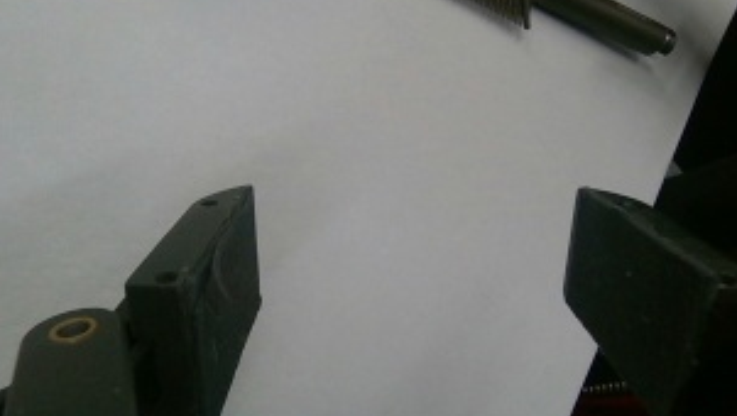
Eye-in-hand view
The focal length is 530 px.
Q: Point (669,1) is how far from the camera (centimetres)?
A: The distance from the camera to point (669,1) comes out to 38.7 cm.
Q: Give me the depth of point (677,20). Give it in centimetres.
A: Relative to the camera, point (677,20) sits at a depth of 38.0 cm.
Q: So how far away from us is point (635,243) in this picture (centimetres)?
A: Along the camera's viewing axis, point (635,243) is 8.6 cm out.
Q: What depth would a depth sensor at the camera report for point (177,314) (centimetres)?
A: From where the picture was taken, point (177,314) is about 6.8 cm away.
